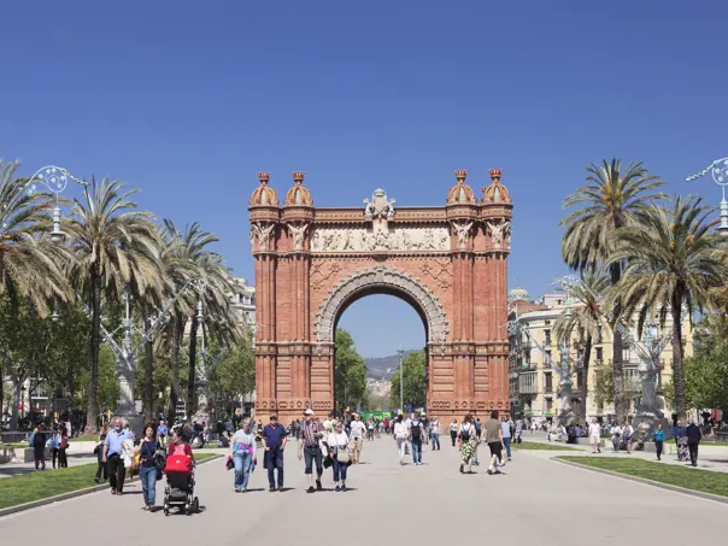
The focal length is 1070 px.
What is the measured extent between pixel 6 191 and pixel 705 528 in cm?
3044

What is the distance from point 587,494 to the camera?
22.3 metres

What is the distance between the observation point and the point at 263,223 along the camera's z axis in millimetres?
66625

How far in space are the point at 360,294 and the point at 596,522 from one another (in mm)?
52771

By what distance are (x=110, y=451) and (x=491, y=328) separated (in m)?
45.0

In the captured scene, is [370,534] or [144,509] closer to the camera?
[370,534]

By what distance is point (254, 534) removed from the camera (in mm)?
15195

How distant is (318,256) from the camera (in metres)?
67.4

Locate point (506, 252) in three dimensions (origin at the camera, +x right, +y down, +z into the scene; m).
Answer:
(8.79, -1.26, 66.12)

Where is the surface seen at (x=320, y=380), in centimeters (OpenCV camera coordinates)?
(-273, 665, 6669)

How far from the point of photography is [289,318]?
219ft

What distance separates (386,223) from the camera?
6719 centimetres

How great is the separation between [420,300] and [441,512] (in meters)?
48.5

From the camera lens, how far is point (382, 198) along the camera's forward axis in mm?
67375

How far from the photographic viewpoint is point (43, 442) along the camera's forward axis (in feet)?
102

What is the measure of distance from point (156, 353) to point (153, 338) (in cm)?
524

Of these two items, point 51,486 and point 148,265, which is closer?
point 51,486

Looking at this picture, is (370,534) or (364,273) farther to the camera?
(364,273)

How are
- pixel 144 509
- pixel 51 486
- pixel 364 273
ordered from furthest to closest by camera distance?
pixel 364 273
pixel 51 486
pixel 144 509

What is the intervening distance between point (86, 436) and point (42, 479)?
63.3 ft

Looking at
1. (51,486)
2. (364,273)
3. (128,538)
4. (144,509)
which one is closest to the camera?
(128,538)

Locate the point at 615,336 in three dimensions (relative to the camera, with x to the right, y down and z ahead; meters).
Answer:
(11.73, 2.98, 50.19)

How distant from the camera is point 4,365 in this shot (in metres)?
64.2
